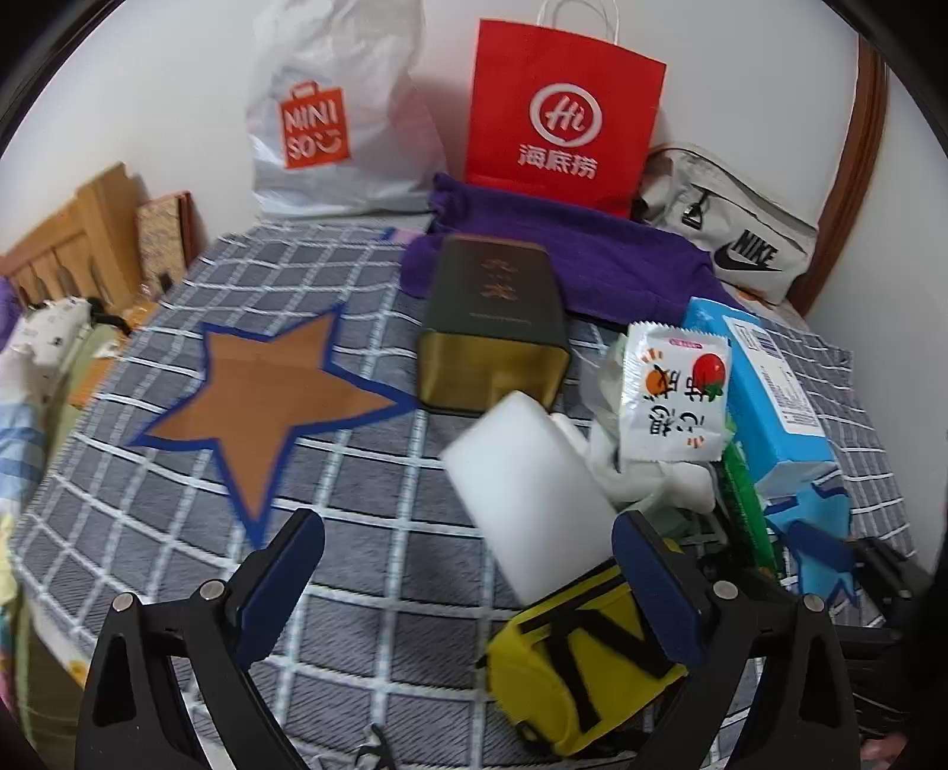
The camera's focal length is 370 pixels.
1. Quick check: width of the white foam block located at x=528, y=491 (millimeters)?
56 mm.
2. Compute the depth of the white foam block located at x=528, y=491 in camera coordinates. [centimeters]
14.5 cm.
